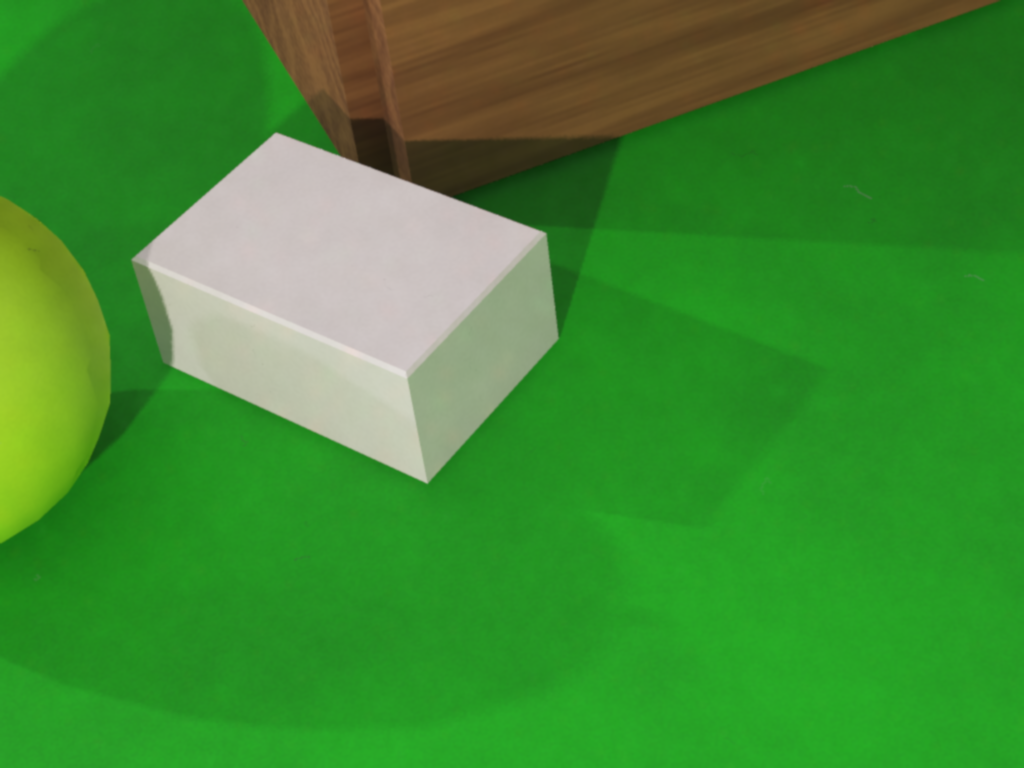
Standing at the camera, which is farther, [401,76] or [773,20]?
[773,20]

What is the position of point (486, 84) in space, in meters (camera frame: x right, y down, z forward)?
(-0.006, -0.066, 0.437)

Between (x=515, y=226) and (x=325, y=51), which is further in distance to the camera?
(x=325, y=51)

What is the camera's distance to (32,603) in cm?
38.3

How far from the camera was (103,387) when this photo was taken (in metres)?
0.380

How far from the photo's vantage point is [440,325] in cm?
38.2

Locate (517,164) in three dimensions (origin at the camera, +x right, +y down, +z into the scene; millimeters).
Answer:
(1, -50, 455)

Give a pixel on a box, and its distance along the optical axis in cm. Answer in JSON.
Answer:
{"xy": [351, 302], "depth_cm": 38.9}

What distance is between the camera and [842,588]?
0.366m

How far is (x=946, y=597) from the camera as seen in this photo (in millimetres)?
363

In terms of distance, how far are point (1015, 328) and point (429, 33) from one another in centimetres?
13.7

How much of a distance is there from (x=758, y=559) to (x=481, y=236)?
3.36 inches

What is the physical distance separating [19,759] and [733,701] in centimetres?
12.8

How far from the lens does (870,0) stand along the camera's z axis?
0.468 meters

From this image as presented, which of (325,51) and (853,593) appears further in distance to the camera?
(325,51)

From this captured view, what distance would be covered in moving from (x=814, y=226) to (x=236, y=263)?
128 millimetres

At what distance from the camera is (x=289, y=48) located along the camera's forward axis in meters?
0.485

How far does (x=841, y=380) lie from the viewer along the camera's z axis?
404 millimetres
